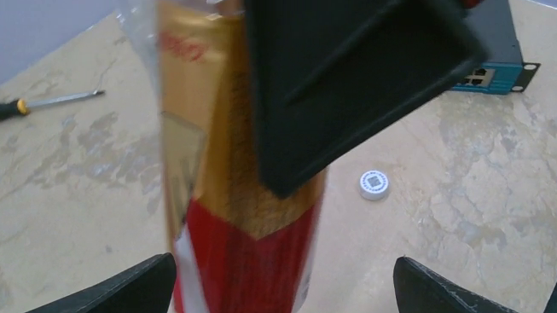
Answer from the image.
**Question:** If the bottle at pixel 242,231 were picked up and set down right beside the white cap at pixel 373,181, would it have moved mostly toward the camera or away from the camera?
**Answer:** away from the camera

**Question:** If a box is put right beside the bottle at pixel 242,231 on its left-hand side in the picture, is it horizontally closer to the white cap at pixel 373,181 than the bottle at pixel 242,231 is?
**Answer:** no

